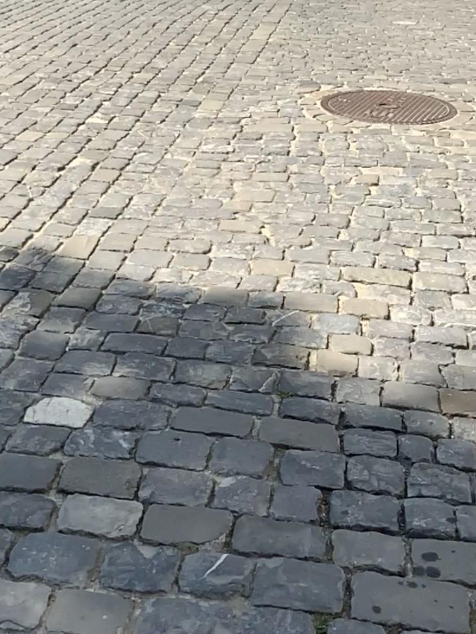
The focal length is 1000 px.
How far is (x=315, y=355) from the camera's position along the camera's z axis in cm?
298

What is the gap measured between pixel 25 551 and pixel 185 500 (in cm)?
38

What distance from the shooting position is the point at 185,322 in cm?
314

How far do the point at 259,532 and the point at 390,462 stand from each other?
0.43 metres

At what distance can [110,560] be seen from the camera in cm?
217

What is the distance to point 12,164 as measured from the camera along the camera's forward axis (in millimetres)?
4465

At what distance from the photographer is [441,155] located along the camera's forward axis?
4.72 meters

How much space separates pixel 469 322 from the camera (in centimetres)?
323

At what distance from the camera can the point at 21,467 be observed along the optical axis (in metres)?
2.44

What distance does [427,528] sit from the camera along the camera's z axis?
2.30 meters

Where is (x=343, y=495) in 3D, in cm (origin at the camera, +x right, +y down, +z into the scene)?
(25, 42, 239)

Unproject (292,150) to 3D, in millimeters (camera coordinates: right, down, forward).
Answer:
(261, -802, 4752)

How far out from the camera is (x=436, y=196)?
424 centimetres

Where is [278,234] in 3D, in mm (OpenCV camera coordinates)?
(155, -318, 3819)

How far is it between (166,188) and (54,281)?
1.02 m
